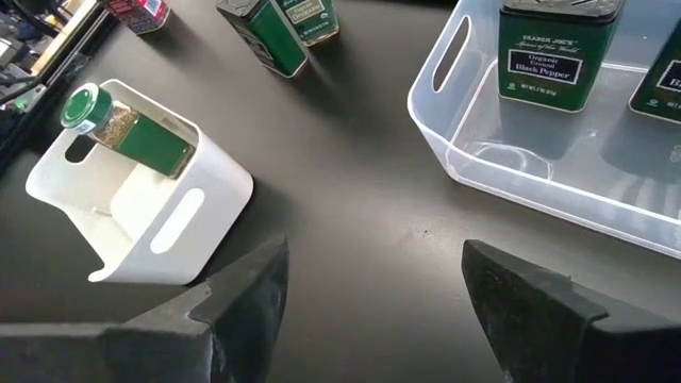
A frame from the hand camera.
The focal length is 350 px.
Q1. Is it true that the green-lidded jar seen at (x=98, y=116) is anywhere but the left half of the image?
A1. No.

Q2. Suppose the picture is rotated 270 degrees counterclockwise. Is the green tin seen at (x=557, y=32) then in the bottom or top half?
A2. Bottom.

